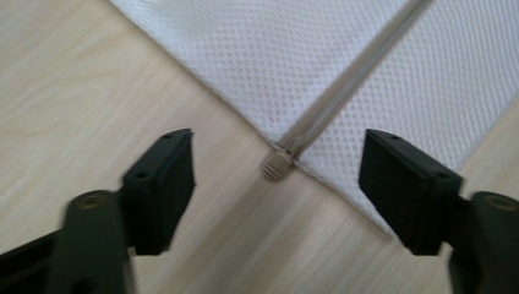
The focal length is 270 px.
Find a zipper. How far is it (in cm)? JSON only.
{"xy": [320, 114], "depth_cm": 15.4}
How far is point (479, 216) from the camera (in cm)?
6.3
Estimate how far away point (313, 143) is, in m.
0.151
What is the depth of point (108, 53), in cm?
15.3
